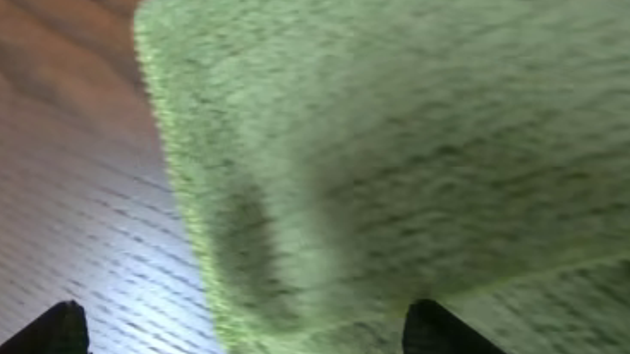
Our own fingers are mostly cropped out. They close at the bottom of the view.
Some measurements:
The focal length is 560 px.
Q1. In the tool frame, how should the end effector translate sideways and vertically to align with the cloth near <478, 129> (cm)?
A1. Go 4.0 cm right and 3.4 cm up.

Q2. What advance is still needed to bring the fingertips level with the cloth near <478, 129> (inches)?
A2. That'd be 0.6 in.

